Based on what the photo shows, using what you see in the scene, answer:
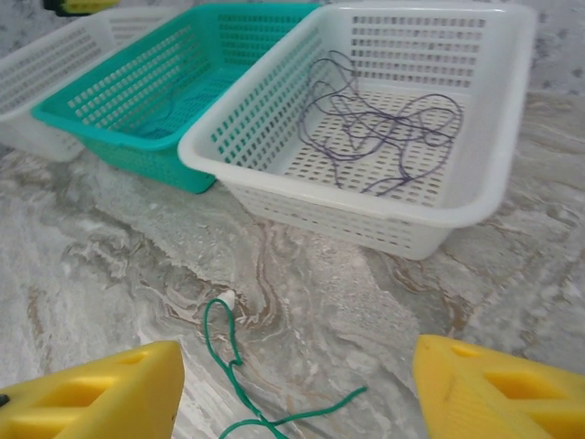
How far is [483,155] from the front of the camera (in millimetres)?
280

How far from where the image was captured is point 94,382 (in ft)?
0.233

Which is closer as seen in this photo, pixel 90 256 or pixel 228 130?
pixel 228 130

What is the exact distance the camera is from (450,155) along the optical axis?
39.3cm

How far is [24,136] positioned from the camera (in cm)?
47.0

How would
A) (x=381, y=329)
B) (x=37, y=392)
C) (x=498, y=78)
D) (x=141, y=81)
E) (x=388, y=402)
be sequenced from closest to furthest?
(x=37, y=392) → (x=388, y=402) → (x=381, y=329) → (x=498, y=78) → (x=141, y=81)

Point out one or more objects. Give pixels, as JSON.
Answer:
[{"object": "green cable", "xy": [207, 334]}]

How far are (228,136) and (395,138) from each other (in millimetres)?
199

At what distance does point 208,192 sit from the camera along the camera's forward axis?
17.16 inches

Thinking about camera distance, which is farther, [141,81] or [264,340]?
[141,81]

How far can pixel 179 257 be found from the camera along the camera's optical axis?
1.228ft

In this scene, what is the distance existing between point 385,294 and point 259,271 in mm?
119

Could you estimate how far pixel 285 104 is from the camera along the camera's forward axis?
1.414 ft

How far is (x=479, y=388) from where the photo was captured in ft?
0.211

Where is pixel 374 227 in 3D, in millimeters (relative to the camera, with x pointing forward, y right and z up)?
(282, 64, -6)

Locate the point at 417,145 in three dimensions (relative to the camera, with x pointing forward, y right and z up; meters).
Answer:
(0.414, 0.144, 0.086)

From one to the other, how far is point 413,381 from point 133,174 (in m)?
0.425

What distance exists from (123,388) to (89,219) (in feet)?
1.437
